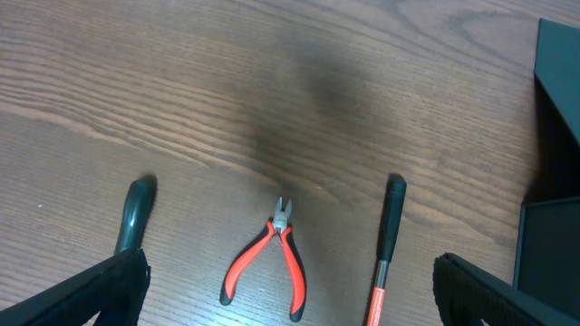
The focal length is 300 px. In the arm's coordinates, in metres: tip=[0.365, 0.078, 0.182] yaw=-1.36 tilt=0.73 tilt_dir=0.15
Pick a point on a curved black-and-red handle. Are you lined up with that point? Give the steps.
Curved black-and-red handle: pixel (250, 252)
Where the gripper would land if lowered vertically: (278, 253)
Offset right in the picture ~ -0.025 m
Offset up in the picture ~ 0.000 m
Picture right, in the arm's axes = (cos(yaw), sin(yaw)) = (cos(-1.36), sin(-1.36)) = (0.209, -0.978)
Picture up, in the arm's axes = (-sin(yaw), cos(yaw)) = (0.978, 0.209)
Move = offset right * picture right + offset up * picture up = -0.025 * (0.209, -0.978) + 0.000 * (0.978, 0.209) = (-0.005, 0.024) m
New position = tip + move = (0.365, 0.078) + (-0.005, 0.024) = (0.360, 0.102) m
Length of the move = sqrt((-0.005)**2 + 0.024**2) = 0.025 m
Lined up (within 0.02 m)? 0.025 >= 0.02, so no
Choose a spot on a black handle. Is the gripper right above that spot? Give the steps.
Black handle: pixel (140, 199)
Where the gripper would land if lowered vertically: (278, 253)
Offset right in the picture ~ -0.127 m
Offset up in the picture ~ 0.046 m
Picture right, in the arm's axes = (cos(yaw), sin(yaw)) = (cos(-1.36), sin(-1.36)) = (0.209, -0.978)
Picture up, in the arm's axes = (-sin(yaw), cos(yaw)) = (0.978, 0.209)
Move = offset right * picture right + offset up * picture up = -0.127 * (0.209, -0.978) + 0.046 * (0.978, 0.209) = (0.018, 0.134) m
New position = tip + move = (0.365, 0.078) + (0.018, 0.134) = (0.383, 0.212) m
Length of the move = sqrt(0.018**2 + 0.134**2) = 0.135 m
Lined up (within 0.02 m)? 0.135 >= 0.02, so no
